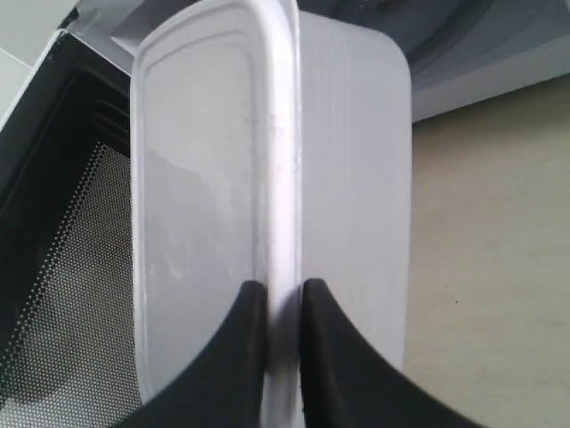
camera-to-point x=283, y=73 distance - 115 mm
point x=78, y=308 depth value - 316 mm
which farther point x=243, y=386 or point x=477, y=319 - Point x=477, y=319
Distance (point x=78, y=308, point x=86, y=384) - 52 mm
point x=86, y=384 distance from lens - 306 mm
